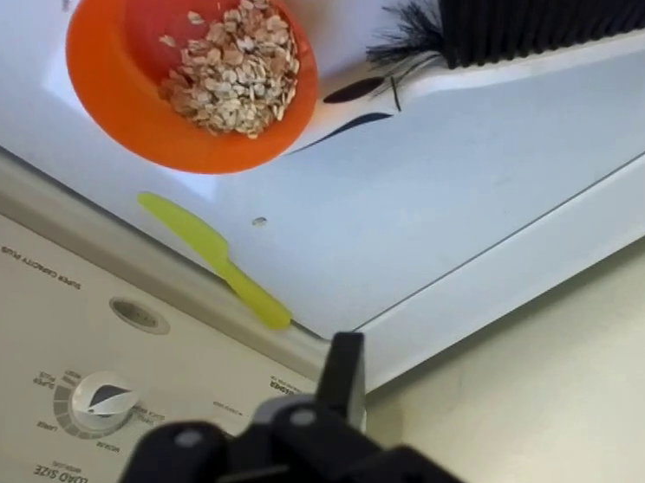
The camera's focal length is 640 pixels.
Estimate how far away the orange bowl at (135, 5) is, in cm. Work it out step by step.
True size: about 12.1 cm
Opposite edges: (68, 73), (316, 73)
Size in the image = 316 - 68 = 248 px
Depth = focal length * true size / size in the image = 640 * 12.1 / 248 = 31.2 cm
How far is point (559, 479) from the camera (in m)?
0.571
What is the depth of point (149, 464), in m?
0.100
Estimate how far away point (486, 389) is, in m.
0.663
